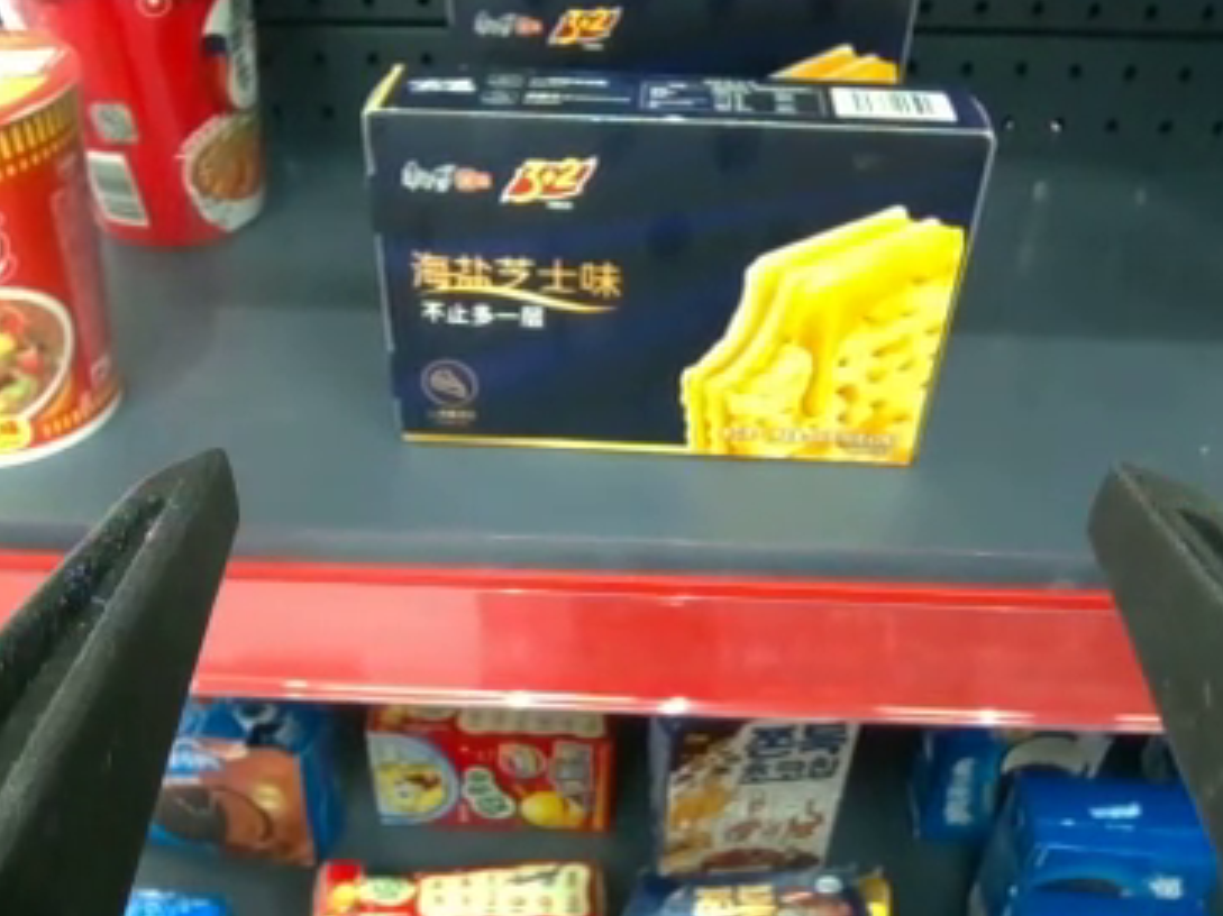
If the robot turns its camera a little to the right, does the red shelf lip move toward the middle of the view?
No.

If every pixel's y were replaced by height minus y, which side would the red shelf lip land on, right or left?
Left.

